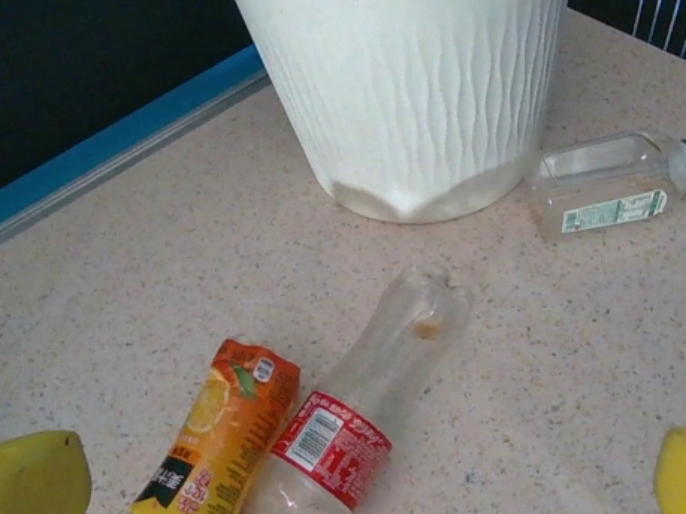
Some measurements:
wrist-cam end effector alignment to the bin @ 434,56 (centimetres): right 4.1; up 1.7
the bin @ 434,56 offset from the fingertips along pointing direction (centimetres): 29.6
